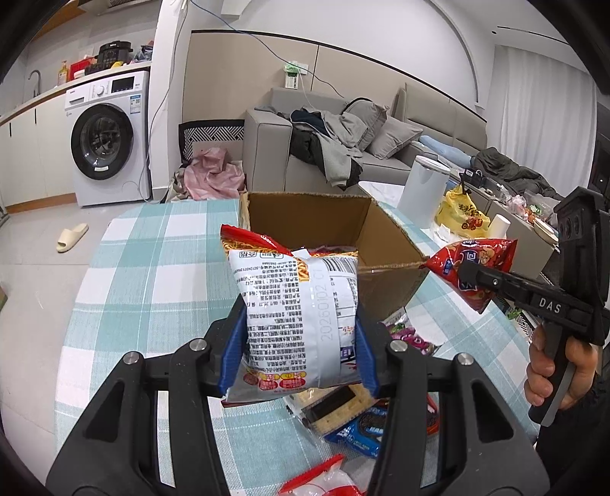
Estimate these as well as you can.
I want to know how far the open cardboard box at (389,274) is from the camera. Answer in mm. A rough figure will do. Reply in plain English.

216mm or so.

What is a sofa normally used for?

It is used for sitting or lounging on.

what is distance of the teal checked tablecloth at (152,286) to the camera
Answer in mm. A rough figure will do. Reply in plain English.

Its depth is about 269mm.

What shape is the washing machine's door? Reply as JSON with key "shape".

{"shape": "round"}

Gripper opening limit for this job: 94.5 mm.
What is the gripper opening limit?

94.5 mm

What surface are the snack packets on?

They are on a table covered with a checked cloth.

